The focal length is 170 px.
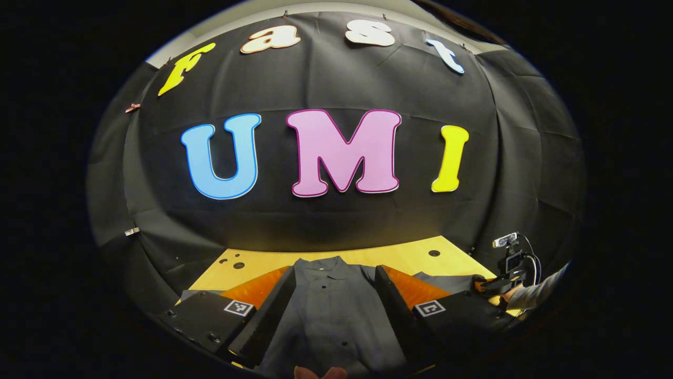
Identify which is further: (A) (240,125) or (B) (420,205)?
(B) (420,205)

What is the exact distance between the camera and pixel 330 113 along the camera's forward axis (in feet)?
1.520

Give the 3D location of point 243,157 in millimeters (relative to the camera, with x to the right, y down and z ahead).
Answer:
(-300, -132, 480)

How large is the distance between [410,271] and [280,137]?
69.6 cm

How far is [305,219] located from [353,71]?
2.006 ft

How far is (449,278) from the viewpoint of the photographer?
0.431 meters

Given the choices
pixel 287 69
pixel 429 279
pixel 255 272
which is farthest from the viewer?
pixel 255 272

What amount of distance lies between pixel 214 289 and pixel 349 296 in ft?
1.584

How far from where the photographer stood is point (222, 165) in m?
0.477

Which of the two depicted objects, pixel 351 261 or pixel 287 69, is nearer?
pixel 287 69

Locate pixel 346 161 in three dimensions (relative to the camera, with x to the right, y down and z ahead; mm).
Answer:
(34, -110, 512)

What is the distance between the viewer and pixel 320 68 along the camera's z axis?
41.0 cm

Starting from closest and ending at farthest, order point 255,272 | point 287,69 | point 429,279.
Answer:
1. point 287,69
2. point 429,279
3. point 255,272

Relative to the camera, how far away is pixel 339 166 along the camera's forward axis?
0.515 meters

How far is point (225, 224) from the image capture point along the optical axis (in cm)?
58.4

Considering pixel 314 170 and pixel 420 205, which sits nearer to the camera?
pixel 314 170

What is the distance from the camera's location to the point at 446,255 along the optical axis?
1.857 feet

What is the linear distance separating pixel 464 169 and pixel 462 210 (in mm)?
222

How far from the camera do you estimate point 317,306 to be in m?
0.386

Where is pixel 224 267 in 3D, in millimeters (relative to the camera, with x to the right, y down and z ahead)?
(-479, 361, 542)

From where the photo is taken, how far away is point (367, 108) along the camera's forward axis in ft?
1.517

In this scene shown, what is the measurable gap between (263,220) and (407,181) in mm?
547

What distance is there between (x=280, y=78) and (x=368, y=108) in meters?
0.317
